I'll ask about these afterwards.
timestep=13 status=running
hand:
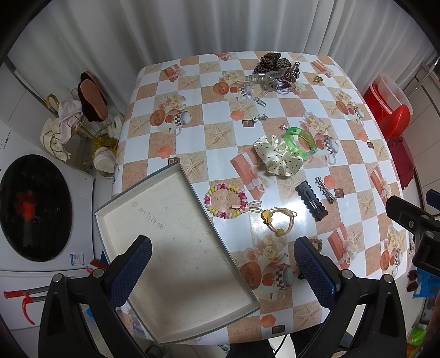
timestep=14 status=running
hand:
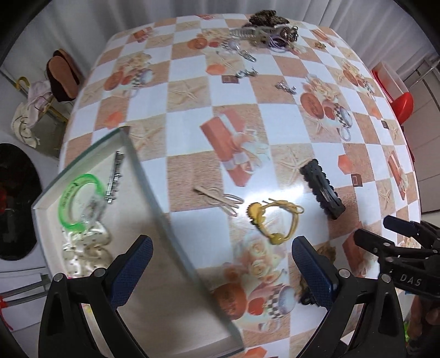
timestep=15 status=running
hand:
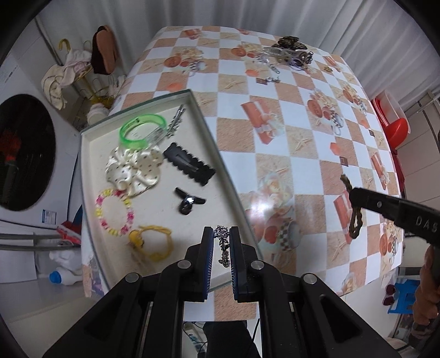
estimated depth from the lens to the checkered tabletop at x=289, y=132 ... 28 centimeters
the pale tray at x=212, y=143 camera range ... 23 centimeters
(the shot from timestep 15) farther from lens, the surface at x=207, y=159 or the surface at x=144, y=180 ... The surface at x=207, y=159
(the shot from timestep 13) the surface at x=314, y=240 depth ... 24 centimeters
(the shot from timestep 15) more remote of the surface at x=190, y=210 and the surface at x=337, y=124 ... The surface at x=337, y=124
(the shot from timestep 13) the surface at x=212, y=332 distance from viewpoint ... 21 centimeters
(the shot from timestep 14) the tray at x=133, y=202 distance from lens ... 18 centimeters
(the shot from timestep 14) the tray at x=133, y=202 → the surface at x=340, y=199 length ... 26 centimeters
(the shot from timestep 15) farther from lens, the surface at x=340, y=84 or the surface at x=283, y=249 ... The surface at x=340, y=84
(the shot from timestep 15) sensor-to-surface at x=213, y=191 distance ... 24 centimeters
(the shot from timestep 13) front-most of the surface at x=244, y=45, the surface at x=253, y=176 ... The surface at x=253, y=176
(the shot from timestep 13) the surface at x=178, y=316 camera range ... 22 centimeters
